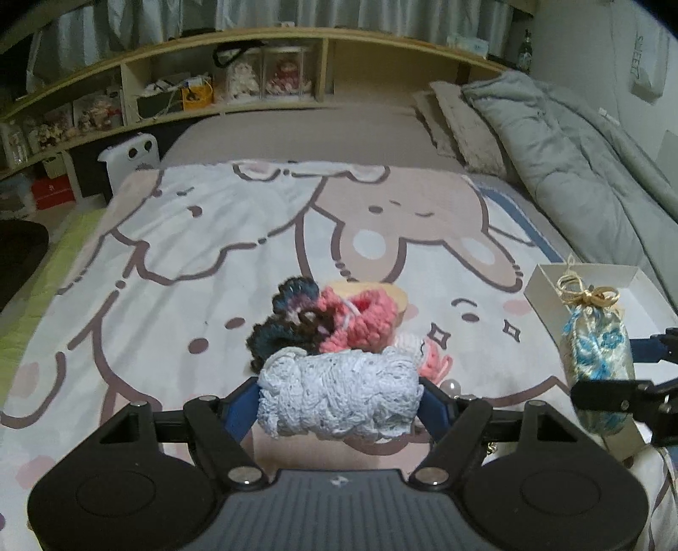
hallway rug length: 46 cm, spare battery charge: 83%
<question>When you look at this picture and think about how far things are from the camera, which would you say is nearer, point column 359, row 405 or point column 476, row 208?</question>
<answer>point column 359, row 405</answer>
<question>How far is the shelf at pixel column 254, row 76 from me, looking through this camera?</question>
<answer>roughly 88.3 cm</answer>
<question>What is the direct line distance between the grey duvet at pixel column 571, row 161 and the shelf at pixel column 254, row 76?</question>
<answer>roughly 105.4 cm</answer>
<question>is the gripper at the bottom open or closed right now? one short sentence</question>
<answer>It's partly open, with its jaws apart on either side of a white knitted-looking item.</answer>
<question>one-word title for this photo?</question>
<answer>Bedroom</answer>
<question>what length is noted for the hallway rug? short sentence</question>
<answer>The hallway rug is noted as 46 cm long.</answer>
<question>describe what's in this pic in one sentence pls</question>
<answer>A black gripper reaches over a bed with a cartoon-print cover, with fuzzy yarn-like items in the middle, a white box on the right and a curved wooden shelf behind.</answer>
